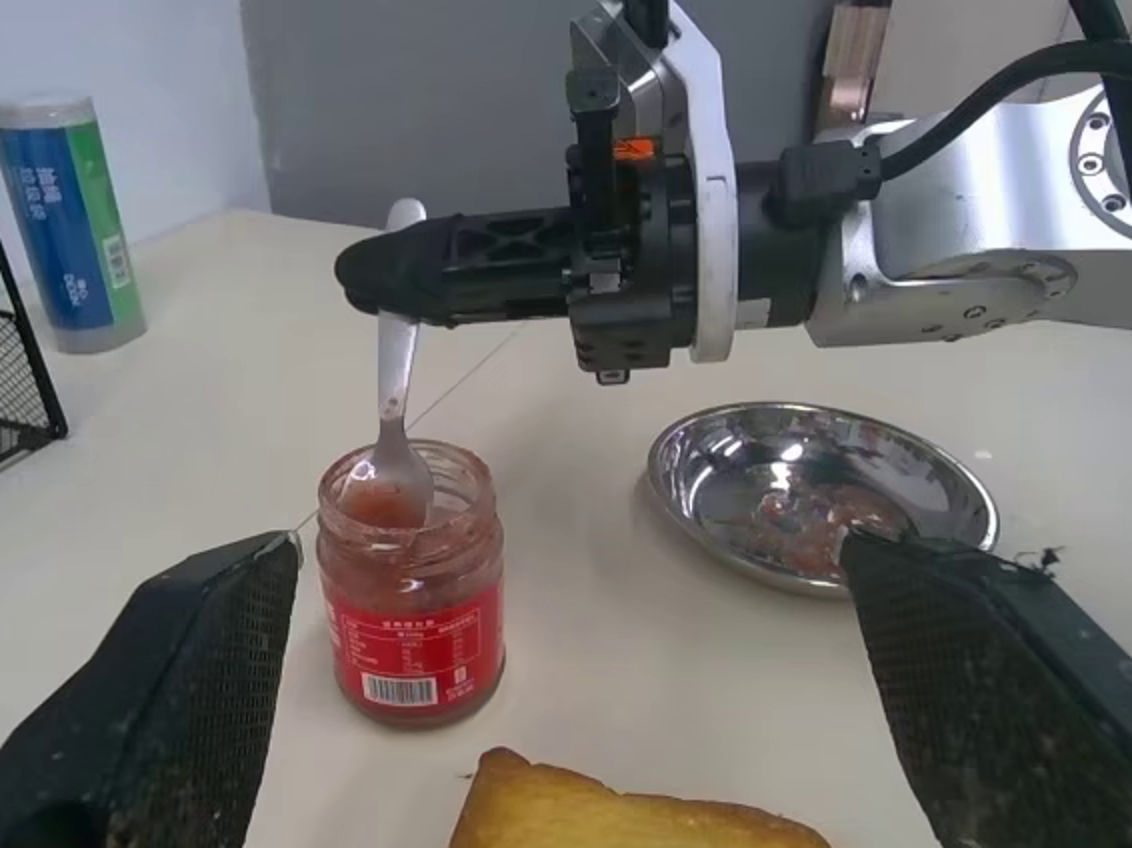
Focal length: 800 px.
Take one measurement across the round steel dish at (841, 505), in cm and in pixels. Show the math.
True size ≈ 13.7 cm
Endpoints: (646, 466), (995, 536)
Size in pixels = √((995 - 646)² + (536 - 466)²) = 356 px
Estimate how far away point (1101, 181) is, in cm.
18.9
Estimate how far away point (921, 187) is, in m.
0.196
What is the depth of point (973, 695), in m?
0.074
